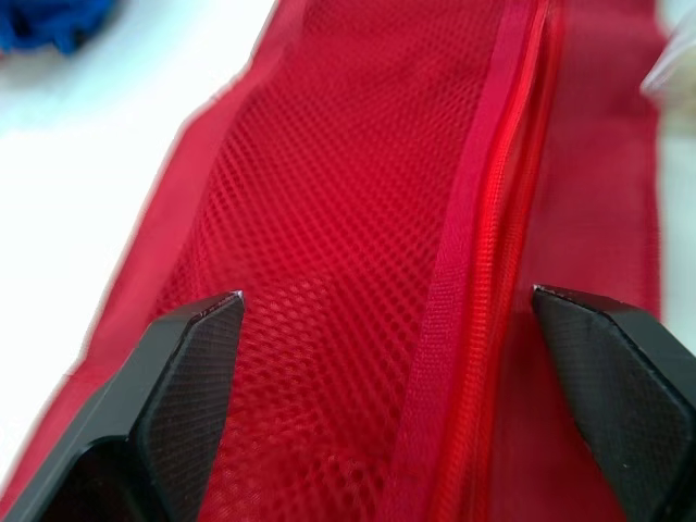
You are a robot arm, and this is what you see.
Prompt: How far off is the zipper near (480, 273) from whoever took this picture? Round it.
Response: approximately 0.10 metres

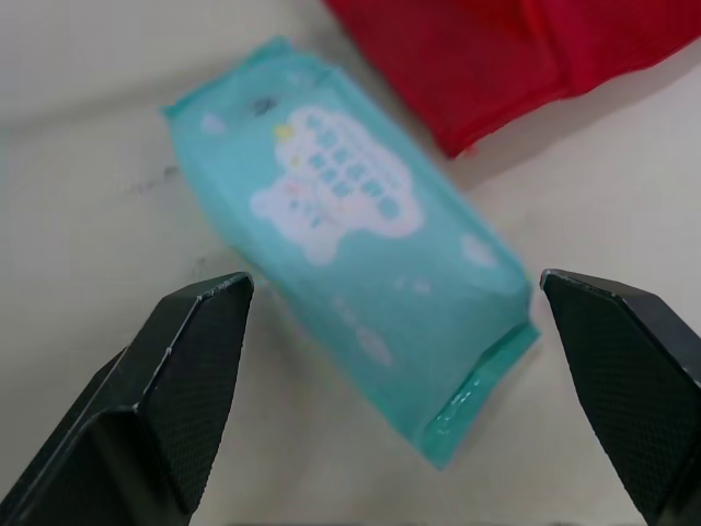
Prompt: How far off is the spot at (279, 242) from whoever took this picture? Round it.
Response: approximately 0.10 metres

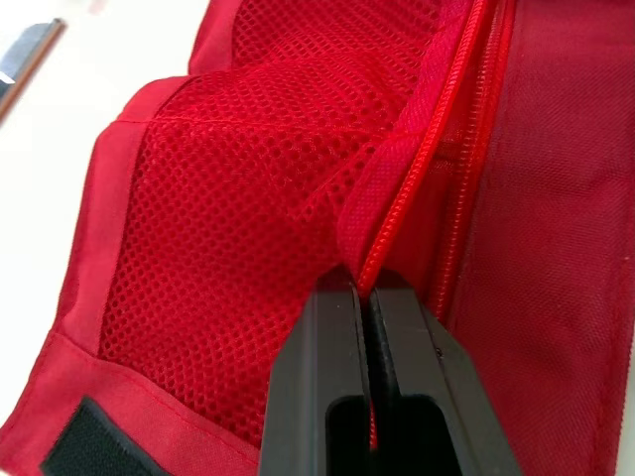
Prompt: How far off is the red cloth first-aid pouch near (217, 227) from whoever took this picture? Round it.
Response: approximately 0.12 metres

